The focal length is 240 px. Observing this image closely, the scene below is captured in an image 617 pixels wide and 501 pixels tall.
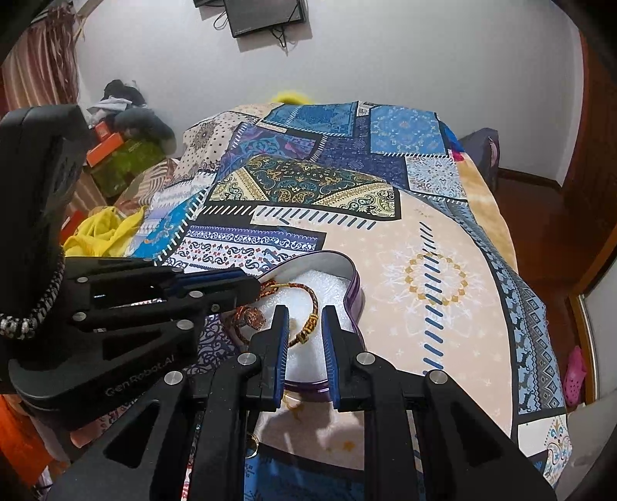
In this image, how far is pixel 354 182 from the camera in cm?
28.2

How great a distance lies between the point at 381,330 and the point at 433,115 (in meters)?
0.634

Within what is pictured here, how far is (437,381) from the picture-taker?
0.060 meters

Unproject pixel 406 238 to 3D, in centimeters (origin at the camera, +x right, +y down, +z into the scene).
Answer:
(9.8, -1.5, 20.5)

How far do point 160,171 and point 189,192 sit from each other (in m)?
0.631

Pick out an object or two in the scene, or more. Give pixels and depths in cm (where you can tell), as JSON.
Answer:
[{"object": "red-and-gold braided cord bracelet", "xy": [314, 304]}, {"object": "gold ring", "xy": [253, 442]}, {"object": "purple heart-shaped tin", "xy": [356, 296], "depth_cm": 15.0}, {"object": "beads", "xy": [310, 326], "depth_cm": 14.7}]

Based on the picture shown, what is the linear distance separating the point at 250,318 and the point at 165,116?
1811 millimetres

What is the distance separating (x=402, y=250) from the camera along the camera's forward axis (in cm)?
19.5

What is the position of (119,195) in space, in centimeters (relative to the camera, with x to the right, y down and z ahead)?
(-127.3, -42.2, 128.5)

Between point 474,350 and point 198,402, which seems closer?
point 198,402

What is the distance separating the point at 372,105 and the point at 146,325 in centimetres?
75.6

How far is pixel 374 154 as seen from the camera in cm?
50.8

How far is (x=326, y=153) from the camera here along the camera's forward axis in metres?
0.522

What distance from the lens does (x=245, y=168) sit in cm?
31.8

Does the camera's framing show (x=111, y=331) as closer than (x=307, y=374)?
Yes

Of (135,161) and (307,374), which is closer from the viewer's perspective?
(307,374)

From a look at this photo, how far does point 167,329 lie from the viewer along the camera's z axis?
0.272 ft

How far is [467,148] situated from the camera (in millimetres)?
957
